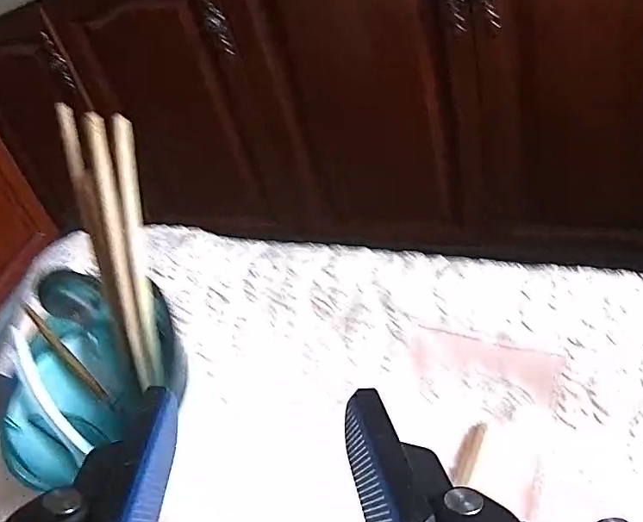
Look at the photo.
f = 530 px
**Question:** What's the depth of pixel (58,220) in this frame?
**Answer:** Pixel (58,220) sits about 1.392 metres away.

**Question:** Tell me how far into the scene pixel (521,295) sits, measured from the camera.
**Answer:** About 0.307 metres.

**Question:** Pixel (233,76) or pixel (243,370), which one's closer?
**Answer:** I'd say pixel (243,370).

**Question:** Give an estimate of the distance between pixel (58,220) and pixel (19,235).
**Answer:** Roughly 0.133 metres in a straight line.

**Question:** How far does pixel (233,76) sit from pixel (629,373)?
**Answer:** It's about 0.819 metres.

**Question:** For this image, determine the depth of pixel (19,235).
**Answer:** 1.292 metres or so.

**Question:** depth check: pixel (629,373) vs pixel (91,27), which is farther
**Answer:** Pixel (91,27).

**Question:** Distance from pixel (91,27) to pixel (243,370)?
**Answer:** Close to 0.843 metres.

